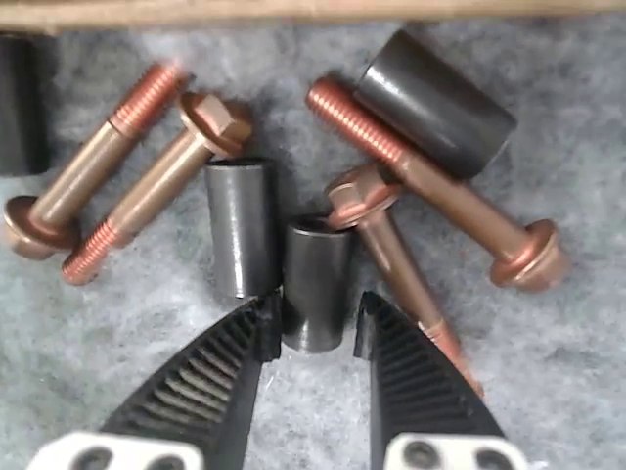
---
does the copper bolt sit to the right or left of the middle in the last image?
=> right
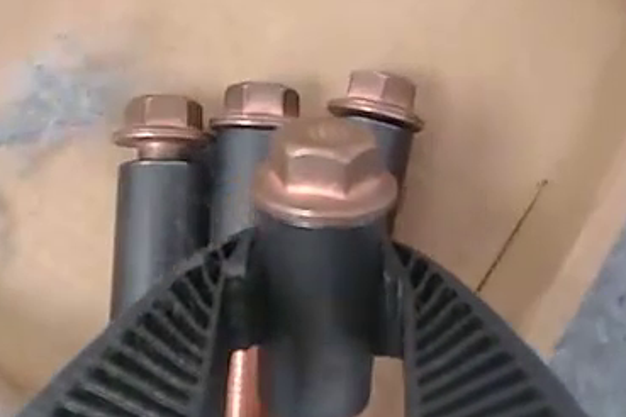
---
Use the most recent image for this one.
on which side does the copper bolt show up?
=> left
